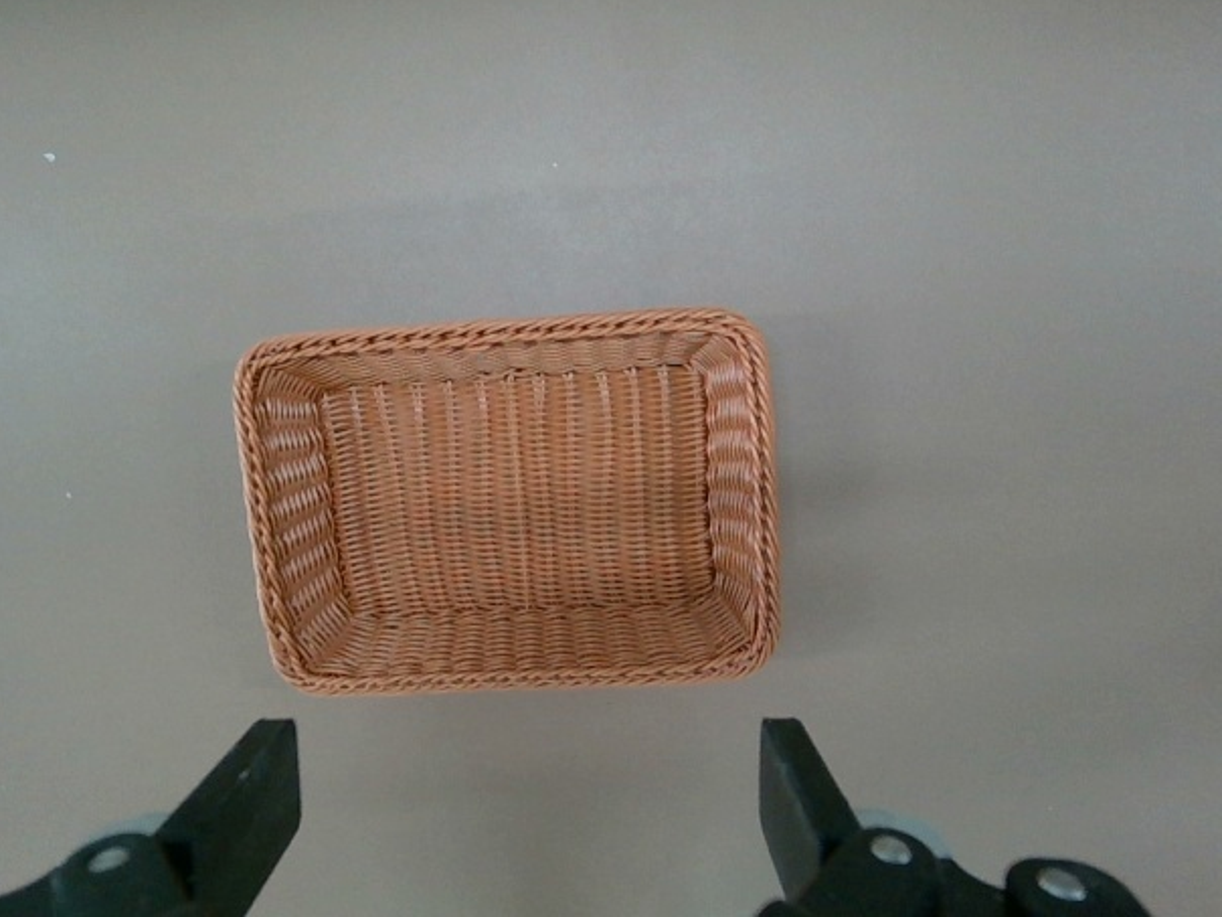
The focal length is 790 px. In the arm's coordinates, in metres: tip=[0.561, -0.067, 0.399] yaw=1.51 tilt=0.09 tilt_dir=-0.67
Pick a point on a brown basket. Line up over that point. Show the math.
Brown basket: pixel (514, 503)
Going straight down, the gripper lands at: (596, 436)
Gap right in the image: about -0.059 m
Gap up in the image: about -0.048 m
Image right, in the arm's axes = (cos(yaw), sin(yaw)) = (cos(1.51), sin(1.51)) = (0.061, 0.998)
Image up, in the arm's axes = (-sin(yaw), cos(yaw)) = (-0.998, 0.061)
Move = gap right * image right + gap up * image up = -0.059 * (0.061, 0.998) + (-0.048) * (-0.998, 0.061) = (0.044, -0.062) m
Target = tip + move = (0.561, -0.067) + (0.044, -0.062) = (0.605, -0.129) m
Length of the move = sqrt(0.044^2 + (-0.062)^2) = 0.076 m
Already lined up (within 0.02 m)? 0.076 >= 0.02, so no
